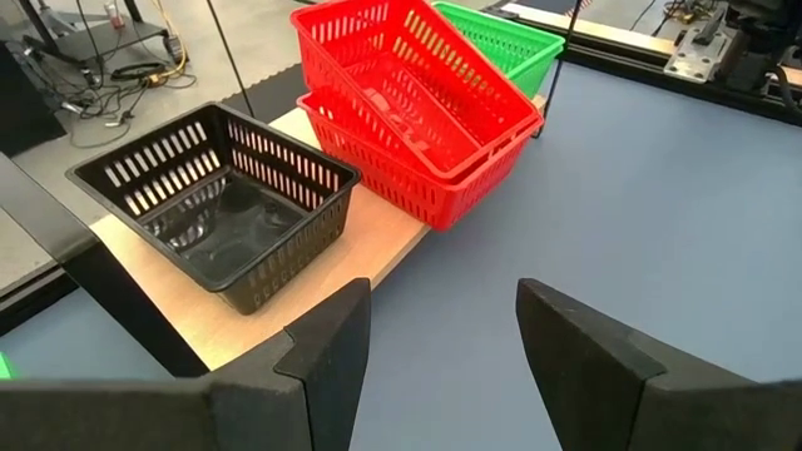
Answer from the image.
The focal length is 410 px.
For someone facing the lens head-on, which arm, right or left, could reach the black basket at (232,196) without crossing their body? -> Right.
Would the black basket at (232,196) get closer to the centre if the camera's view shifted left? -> Yes.
